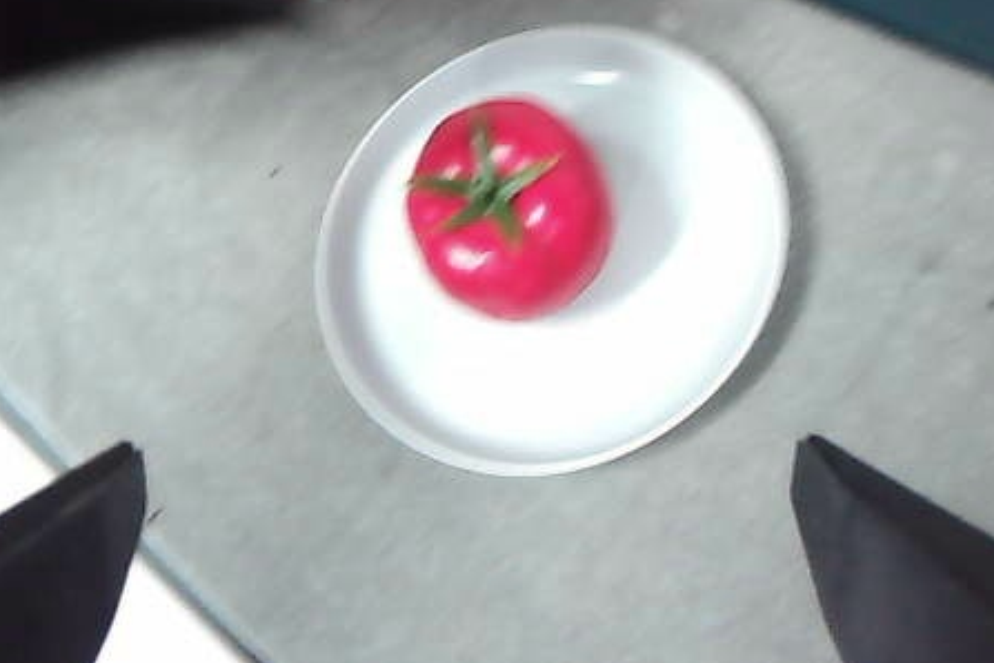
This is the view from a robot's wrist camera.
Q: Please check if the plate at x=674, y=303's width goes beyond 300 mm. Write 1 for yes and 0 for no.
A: 0
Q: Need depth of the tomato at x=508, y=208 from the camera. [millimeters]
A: 343
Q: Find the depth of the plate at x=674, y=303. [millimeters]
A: 375
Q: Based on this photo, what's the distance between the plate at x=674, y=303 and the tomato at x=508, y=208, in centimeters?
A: 8.0
